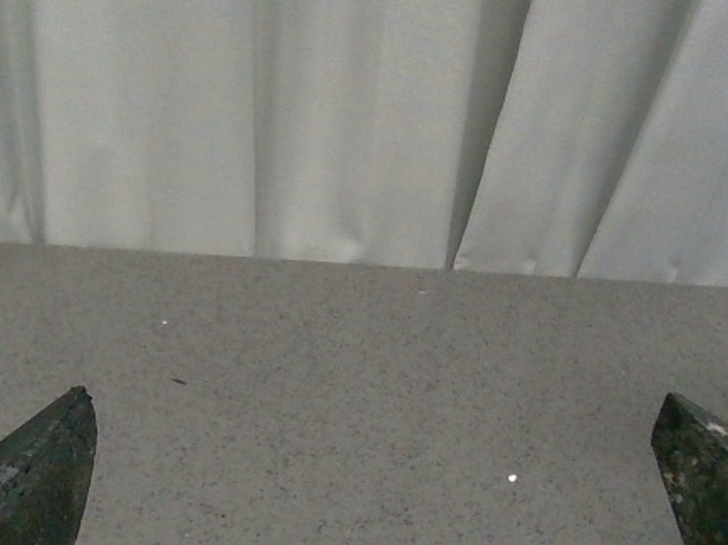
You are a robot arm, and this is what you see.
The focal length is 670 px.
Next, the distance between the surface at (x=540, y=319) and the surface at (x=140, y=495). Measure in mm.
383
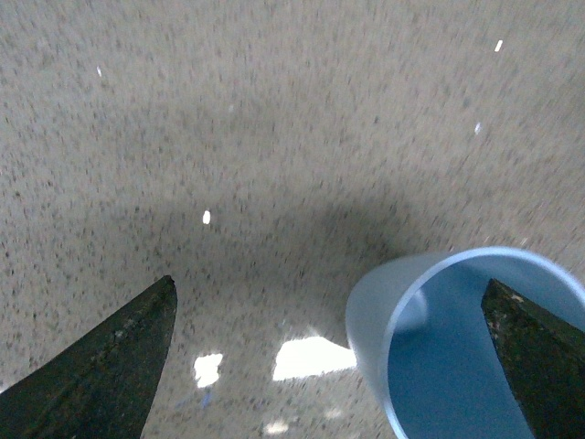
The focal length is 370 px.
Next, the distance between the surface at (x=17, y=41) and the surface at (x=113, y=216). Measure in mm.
121
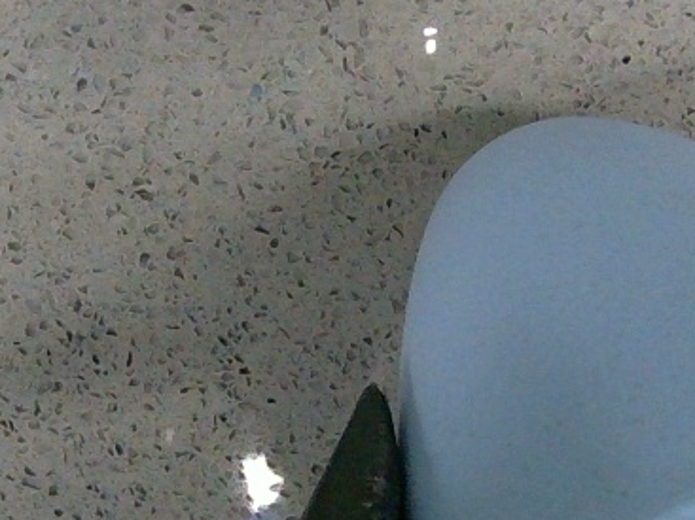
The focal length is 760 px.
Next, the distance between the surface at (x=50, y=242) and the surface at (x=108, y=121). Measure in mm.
31
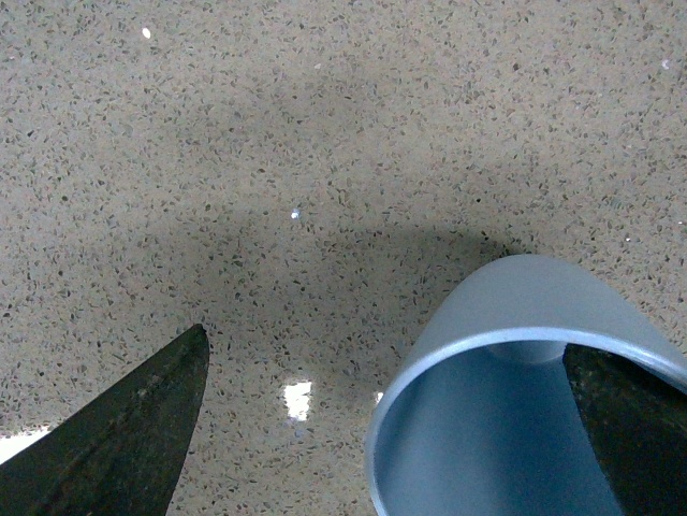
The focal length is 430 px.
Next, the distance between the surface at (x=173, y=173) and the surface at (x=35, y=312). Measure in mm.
89
